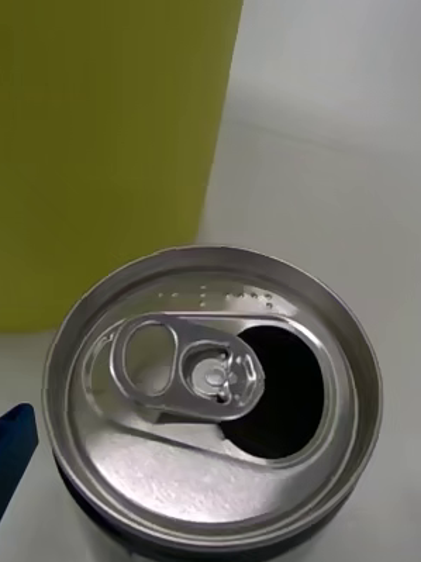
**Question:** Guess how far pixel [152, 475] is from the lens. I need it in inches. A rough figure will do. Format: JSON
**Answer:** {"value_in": 3}

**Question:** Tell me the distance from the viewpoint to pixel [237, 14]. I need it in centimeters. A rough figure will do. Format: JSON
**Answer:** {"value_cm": 17}

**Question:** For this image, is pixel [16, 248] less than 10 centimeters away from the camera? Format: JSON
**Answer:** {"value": false}

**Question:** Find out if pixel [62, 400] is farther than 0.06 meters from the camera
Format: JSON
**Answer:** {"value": true}

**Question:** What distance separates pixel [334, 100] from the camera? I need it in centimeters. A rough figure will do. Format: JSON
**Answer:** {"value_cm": 33}

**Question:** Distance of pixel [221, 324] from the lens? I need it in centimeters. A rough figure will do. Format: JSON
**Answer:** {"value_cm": 10}

